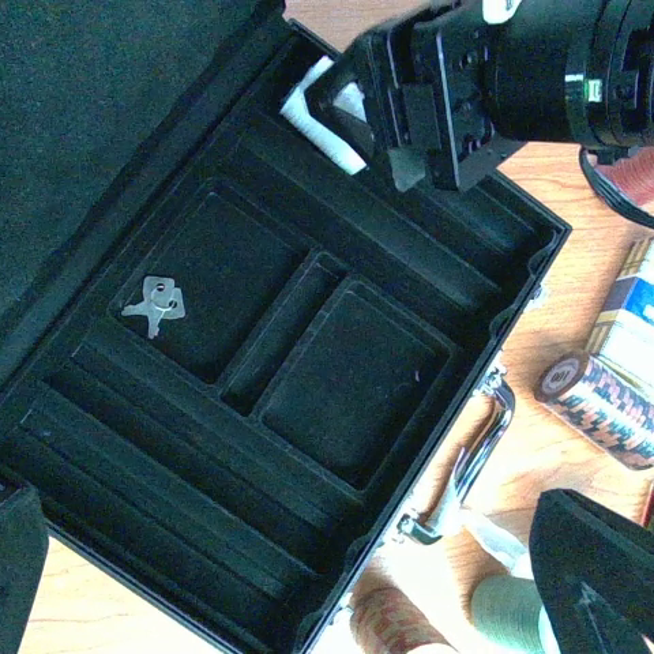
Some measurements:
If the black case at [226, 462] swapped spots with whatever lies at the centre of the frame, would the centre item head left or right?
Answer: left
Which side of the lid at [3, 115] do I nudge, left or right, so it ends up farther from the middle of the image?
Answer: right
